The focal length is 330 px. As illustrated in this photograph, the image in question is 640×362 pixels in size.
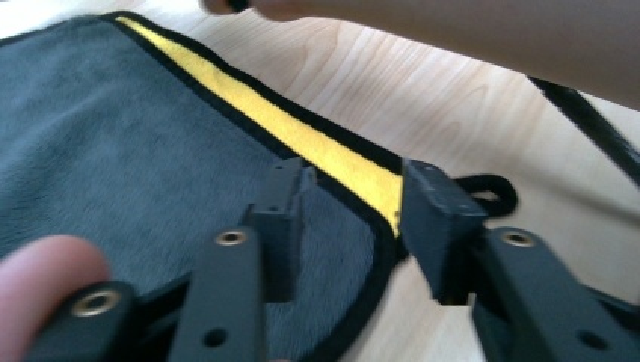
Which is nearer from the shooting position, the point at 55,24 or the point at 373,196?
the point at 373,196

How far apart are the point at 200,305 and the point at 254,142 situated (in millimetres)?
157

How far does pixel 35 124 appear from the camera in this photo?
0.203 m

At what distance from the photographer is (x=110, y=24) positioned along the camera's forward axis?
267mm

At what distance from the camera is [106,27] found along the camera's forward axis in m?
0.264

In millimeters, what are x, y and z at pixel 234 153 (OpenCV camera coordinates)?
(-52, -17, 199)

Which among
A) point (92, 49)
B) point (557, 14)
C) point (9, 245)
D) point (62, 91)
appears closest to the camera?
point (557, 14)

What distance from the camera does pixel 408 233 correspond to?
9.8cm

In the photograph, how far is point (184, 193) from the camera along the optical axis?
18.1 cm

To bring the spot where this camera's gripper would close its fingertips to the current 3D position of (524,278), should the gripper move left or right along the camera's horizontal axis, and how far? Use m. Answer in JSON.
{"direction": "right", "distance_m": 0.027}

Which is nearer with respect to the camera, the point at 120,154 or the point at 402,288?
the point at 402,288

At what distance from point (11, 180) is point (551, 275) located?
9.45 inches

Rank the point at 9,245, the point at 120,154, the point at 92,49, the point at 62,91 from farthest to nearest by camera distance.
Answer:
the point at 92,49 > the point at 62,91 > the point at 120,154 > the point at 9,245

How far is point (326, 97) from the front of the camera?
23.1 cm

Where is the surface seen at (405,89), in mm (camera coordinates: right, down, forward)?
(63, -68, 242)

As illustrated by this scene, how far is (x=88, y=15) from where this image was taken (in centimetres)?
27.3

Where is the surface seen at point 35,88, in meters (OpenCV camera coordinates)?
(-0.193, -0.063, 0.220)

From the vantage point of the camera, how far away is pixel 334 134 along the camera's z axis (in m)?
0.211

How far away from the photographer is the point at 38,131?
19.7 centimetres

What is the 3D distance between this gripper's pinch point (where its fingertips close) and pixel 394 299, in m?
0.068

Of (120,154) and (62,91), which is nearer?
(120,154)

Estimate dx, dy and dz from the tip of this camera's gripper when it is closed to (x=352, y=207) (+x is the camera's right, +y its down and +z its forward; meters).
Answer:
(0.008, 0.007, 0.068)

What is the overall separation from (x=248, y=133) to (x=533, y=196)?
17.6cm

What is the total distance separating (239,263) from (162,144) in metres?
0.162

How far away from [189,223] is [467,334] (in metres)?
0.144

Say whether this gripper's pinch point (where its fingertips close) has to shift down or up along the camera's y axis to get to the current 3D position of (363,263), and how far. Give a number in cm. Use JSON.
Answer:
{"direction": "down", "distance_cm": 3.3}

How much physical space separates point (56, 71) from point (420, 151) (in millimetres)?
259
